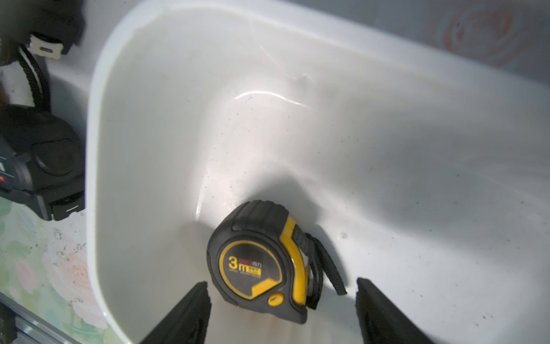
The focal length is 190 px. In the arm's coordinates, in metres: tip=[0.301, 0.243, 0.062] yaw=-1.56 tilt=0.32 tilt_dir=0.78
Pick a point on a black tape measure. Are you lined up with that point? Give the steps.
Black tape measure: at (268, 262)
Going straight down, the gripper lands at: (281, 270)
Error right in the image ≈ -0.008 m
Error up in the image ≈ 0.004 m
Image right, in the arm's axes = (cos(yaw), sin(yaw)) = (cos(-1.56), sin(-1.56)) = (0.011, -1.000)
Image up, in the arm's axes = (-sin(yaw), cos(yaw)) = (1.000, 0.011)
Move = error right × image right + error up × image up = -0.008 × (0.011, -1.000) + 0.004 × (1.000, 0.011) = (0.004, 0.008) m
New position = tip + move = (0.301, 0.243) + (0.004, 0.008) = (0.305, 0.251) m
Length of the move = √(0.004² + 0.008²) = 0.009 m
Lined up (within 0.02 m)? 0.009 < 0.02, so yes
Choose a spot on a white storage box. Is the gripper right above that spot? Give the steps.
White storage box: at (255, 99)
Going straight down, the gripper lands at: (281, 270)
Error right in the image ≈ -0.024 m
Error up in the image ≈ 0.087 m
Image right, in the arm's axes = (cos(yaw), sin(yaw)) = (cos(-1.56), sin(-1.56)) = (0.011, -1.000)
Image up, in the arm's axes = (-sin(yaw), cos(yaw)) = (1.000, 0.011)
Move = error right × image right + error up × image up = -0.024 × (0.011, -1.000) + 0.087 × (1.000, 0.011) = (0.087, 0.025) m
New position = tip + move = (0.301, 0.243) + (0.087, 0.025) = (0.388, 0.268) m
Length of the move = √(0.087² + 0.025²) = 0.091 m
Lined up (within 0.02 m)? 0.091 ≥ 0.02, so no
